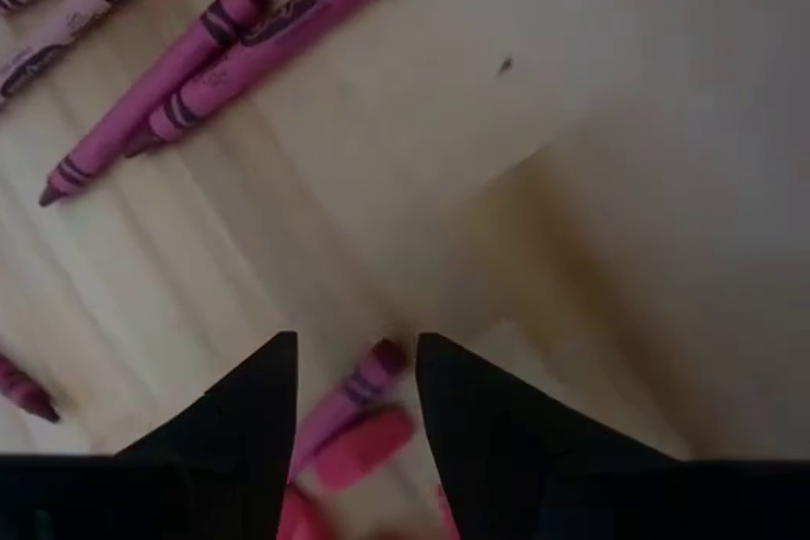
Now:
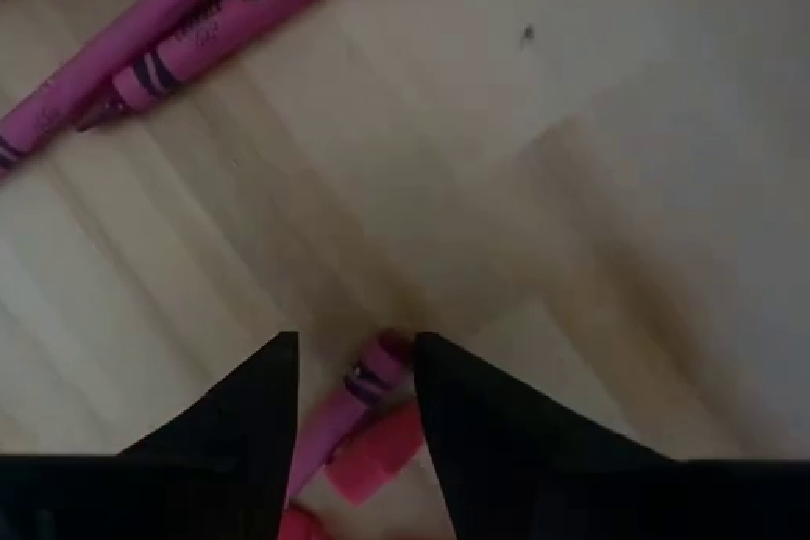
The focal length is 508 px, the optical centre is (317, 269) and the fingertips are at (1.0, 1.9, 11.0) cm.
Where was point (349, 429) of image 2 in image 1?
[337, 427]
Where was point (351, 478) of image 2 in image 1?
[336, 470]
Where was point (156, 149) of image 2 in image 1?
[187, 172]
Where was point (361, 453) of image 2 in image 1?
[347, 449]
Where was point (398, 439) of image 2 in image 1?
[379, 438]
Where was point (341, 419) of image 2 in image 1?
[330, 417]
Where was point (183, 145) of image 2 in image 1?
[207, 169]
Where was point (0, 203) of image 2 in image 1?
[77, 214]
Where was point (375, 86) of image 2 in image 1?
[361, 119]
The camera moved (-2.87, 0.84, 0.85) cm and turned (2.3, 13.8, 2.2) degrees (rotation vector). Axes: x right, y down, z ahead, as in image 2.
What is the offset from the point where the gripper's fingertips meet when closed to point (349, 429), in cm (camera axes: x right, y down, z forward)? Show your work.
In image 1: (337, 427)
Lens distortion: small
With the camera's turn undone = (337, 427) rotated by (-2.3, -13.8, -2.2) degrees = (219, 454)
Shift in x = 219 - 349 = -130 px
Pixels from centre = 219 - 317 = -98 px
Depth = (focal length * move right - pixels from centre * move ahead) / shift = (508 * (-2.87) - (-98) * 0.85) / (-130) = (-1457.96 - (-83.3)) / (-130) = -1374.66 / (-130) = 10.6 cm
Right of the camera = (x - centre x) * depth / focal length = (349 - 317) * 10.6 / 508 = 0.7 cm
Down from the camera = (y - centre y) * depth / focal length = (429 - 269) * 10.6 / 508 = 3.3 cm
From the fingertips = (right, down, depth) - fingertips = (0.7, 3.3, 10.6) - (1.0, 1.9, 11.0) = (-0.3, 1.4, -0.4) cm
Is that point where the fingertips would close? maybe
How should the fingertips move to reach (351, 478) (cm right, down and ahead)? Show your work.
In image 1: (336, 470)
Lens distortion: small
With the camera's turn undone = (336, 470) rotated by (-2.3, -13.8, -2.2) degrees = (220, 500)
Shift in x = 220 - 351 = -131 px
Pixels from centre = 220 - 317 = -97 px
Depth = (focal length * move right - pixels from centre * move ahead) / shift = (508 * (-2.87) - (-97) * 0.85) / (-131) = (-1457.96 - (-82.45)) / (-131) = -1375.51 / (-131) = 10.5 cm
Right of the camera = (x - centre x) * depth / focal length = (351 - 317) * 10.5 / 508 = 0.7 cm
Down from the camera = (y - centre y) * depth / focal length = (478 - 269) * 10.5 / 508 = 4.3 cm
From the fingertips = (right, down, depth) - fingertips = (0.7, 4.3, 10.5) - (1.0, 1.9, 11.0) = (-0.3, 2.4, -0.5) cm
Is that point where the fingertips would close? no
